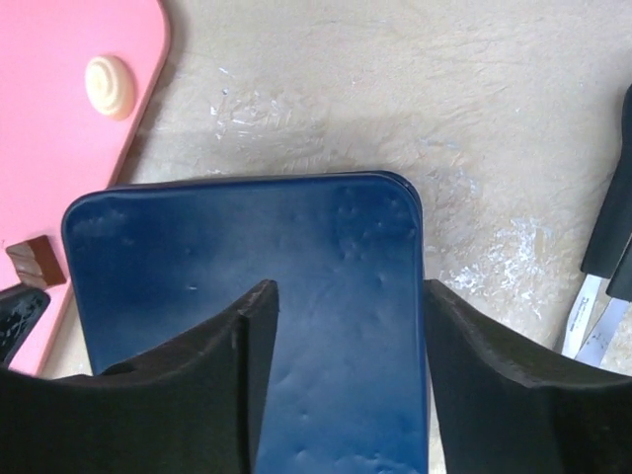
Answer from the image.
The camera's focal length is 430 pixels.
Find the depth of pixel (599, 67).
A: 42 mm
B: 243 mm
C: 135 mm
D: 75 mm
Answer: B
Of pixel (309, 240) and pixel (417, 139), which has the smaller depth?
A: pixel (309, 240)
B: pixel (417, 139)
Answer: A
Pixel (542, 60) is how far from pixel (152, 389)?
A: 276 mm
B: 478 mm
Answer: A
